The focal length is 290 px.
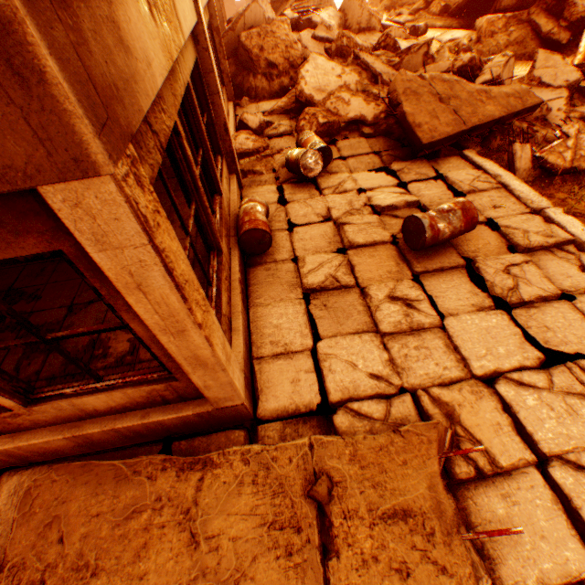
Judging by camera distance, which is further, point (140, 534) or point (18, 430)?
point (18, 430)

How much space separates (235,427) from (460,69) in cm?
1068

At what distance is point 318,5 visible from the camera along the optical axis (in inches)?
490

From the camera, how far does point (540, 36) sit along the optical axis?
1195 cm

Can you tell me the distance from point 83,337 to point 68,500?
186 cm

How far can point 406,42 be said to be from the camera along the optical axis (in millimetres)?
12312

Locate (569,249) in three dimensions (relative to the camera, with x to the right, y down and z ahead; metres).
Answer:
(4.13, -0.63, 4.35)

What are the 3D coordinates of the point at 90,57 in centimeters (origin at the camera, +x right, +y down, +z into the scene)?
(-78, -91, 113)

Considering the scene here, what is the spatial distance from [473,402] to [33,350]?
5151 mm

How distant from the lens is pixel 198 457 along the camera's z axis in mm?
2611

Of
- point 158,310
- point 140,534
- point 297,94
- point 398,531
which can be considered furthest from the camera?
point 297,94

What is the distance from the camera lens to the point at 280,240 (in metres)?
5.13

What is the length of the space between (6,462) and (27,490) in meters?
1.07

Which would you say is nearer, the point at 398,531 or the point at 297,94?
the point at 398,531

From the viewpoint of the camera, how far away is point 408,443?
8.23ft

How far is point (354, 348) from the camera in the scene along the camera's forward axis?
3613 mm

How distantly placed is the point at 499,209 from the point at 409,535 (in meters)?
5.22

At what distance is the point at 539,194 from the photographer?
566 cm

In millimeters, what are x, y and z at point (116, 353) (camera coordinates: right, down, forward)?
(-2088, 721, 3471)

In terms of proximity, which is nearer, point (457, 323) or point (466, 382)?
point (466, 382)

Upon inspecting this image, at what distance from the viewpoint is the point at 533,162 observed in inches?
255

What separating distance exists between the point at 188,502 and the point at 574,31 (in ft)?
62.6

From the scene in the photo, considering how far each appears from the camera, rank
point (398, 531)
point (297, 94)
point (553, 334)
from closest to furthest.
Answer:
point (398, 531) → point (553, 334) → point (297, 94)
